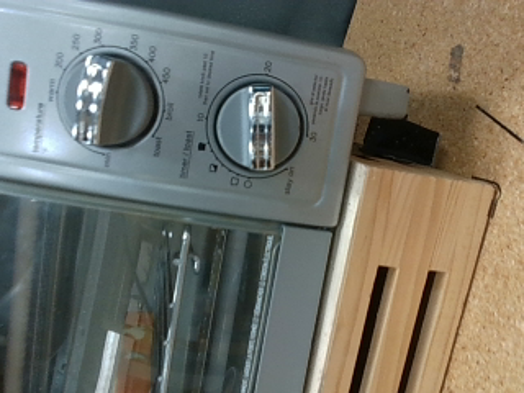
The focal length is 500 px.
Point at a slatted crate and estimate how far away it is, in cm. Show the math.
Location: (405, 292)
Endpoints: (330, 271), (466, 302)
Size in pixels = sqrt((466 - 330)**2 + (302 - 271)**2) = 139 px
Real size ~ 6.9 cm
Distance from the camera = focal length * real size / size in pixels = 500 * 6.9 / 139 = 24.8 cm
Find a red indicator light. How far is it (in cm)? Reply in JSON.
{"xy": [17, 87], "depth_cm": 20.6}
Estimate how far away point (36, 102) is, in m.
0.206
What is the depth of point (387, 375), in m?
0.240
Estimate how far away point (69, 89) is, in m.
0.199
